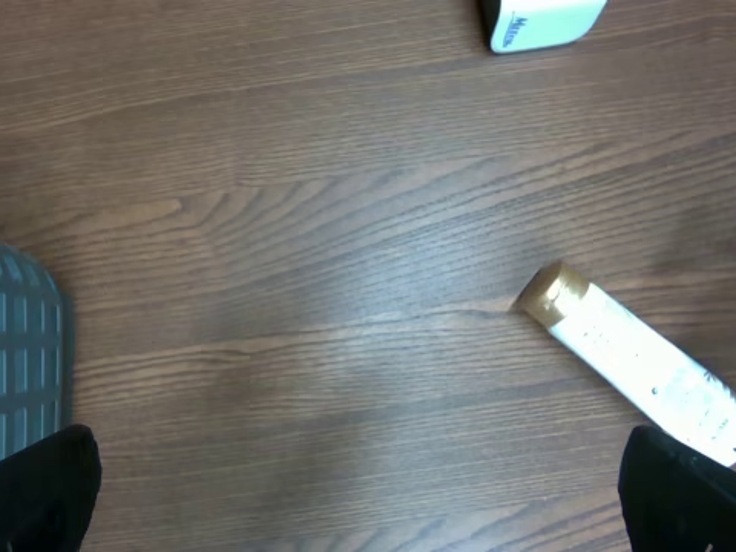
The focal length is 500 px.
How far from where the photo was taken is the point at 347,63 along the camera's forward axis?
430 millimetres

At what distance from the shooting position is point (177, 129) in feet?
1.36

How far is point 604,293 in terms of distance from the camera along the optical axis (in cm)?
38.0

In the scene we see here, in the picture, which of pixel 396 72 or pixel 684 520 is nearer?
pixel 684 520

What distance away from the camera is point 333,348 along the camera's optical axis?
397 mm

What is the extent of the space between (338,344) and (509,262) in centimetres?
15.6

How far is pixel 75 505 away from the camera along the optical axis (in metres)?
0.09

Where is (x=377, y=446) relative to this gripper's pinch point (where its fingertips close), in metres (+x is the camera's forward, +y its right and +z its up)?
(0.293, 0.012, -0.099)

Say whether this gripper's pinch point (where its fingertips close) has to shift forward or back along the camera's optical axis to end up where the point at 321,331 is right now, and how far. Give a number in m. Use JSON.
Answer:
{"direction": "forward", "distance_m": 0.303}

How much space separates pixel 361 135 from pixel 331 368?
0.641 feet

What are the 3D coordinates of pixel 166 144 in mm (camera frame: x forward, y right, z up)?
(411, -169, 110)

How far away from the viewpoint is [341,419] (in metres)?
0.39

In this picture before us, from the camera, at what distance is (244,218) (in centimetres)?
40.7

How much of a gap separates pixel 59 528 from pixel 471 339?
13.73 inches

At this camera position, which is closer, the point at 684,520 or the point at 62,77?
the point at 684,520

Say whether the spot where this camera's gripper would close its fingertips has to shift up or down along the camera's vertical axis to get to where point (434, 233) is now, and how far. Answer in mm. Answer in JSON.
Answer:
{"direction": "up", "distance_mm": 69}

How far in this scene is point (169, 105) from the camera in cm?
41.6

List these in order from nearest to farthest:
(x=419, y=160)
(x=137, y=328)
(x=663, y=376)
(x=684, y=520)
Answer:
(x=684, y=520) → (x=663, y=376) → (x=137, y=328) → (x=419, y=160)

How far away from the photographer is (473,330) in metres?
0.41

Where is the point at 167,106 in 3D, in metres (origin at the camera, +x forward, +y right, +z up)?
(0.416, -0.170, 0.144)

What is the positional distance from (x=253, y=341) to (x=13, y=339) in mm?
162

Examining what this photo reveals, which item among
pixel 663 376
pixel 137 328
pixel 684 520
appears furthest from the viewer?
pixel 137 328

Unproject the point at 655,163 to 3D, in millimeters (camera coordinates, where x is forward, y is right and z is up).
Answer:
(435, 247, 97)

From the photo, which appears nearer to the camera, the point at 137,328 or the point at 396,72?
the point at 137,328

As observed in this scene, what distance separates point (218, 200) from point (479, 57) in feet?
0.84

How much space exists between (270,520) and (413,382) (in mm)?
152

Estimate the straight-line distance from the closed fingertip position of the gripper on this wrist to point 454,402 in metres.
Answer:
0.32
